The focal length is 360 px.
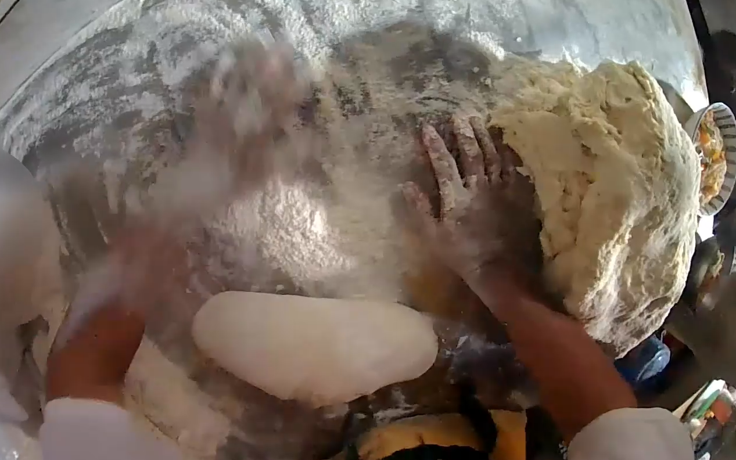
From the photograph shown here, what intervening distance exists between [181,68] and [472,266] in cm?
38.4

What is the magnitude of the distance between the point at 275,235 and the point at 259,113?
0.14m

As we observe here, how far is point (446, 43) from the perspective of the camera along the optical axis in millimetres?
332

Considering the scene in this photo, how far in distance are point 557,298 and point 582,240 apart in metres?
0.09

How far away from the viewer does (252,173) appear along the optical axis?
341 mm

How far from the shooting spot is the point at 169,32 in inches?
12.05

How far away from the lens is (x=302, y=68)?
335mm

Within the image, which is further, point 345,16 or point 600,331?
point 600,331

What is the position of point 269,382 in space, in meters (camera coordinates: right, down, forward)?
(-0.110, 0.176, 0.370)

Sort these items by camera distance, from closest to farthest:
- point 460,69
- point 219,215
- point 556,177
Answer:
point 556,177
point 460,69
point 219,215

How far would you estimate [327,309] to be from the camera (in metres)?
0.42

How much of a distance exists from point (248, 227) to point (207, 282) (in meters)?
0.10

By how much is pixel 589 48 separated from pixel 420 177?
0.27m

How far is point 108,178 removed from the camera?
1.182 ft

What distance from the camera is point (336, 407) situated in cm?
50.8

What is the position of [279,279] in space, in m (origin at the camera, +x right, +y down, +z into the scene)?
(-0.106, 0.061, 0.419)

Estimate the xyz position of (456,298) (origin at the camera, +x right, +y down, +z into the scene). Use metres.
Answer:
(0.111, 0.087, 0.433)

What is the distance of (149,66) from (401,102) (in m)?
0.29

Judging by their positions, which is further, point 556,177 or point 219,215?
point 219,215

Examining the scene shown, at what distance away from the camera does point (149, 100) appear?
331 millimetres

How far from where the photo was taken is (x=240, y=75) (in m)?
0.31

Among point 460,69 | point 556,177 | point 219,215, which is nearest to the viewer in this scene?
point 556,177
